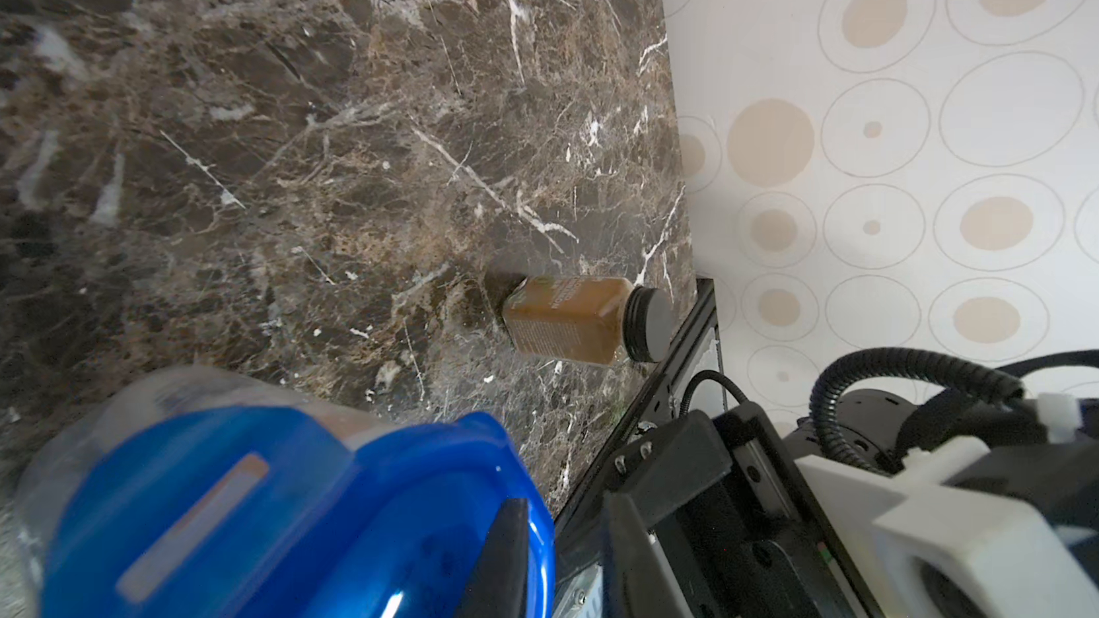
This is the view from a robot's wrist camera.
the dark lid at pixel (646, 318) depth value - 25 centimeters
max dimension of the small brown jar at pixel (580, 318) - 11 centimeters
